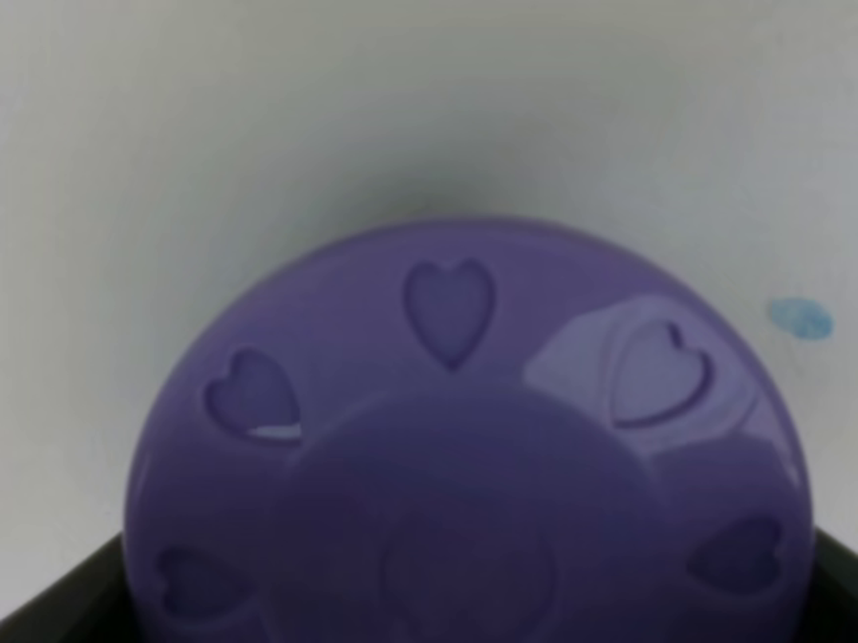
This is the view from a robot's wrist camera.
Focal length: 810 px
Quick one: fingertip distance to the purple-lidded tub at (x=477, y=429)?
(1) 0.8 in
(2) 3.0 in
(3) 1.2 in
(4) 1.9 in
4

